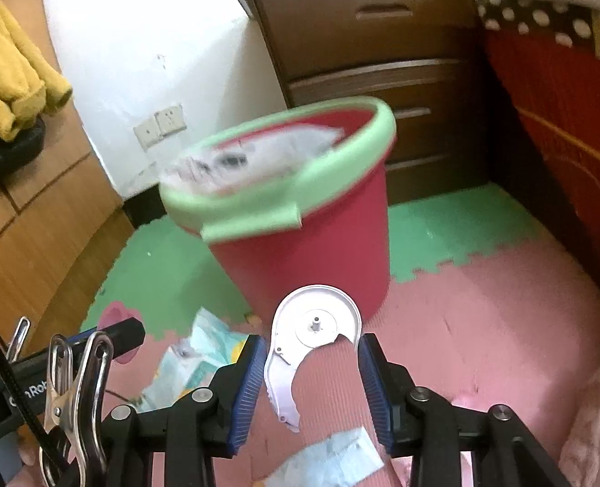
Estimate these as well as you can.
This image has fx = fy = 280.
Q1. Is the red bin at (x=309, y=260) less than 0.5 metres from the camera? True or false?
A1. True

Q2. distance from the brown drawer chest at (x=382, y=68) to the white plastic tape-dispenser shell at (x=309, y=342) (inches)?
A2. approx 18.1 inches

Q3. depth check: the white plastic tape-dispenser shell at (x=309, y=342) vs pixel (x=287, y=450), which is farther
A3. It's pixel (x=287, y=450).

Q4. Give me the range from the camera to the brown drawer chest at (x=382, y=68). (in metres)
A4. The depth is 0.397 metres.

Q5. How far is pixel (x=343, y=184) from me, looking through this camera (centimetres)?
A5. The depth is 19.5 centimetres.

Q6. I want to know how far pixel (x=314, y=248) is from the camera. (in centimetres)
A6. About 23.6 centimetres.

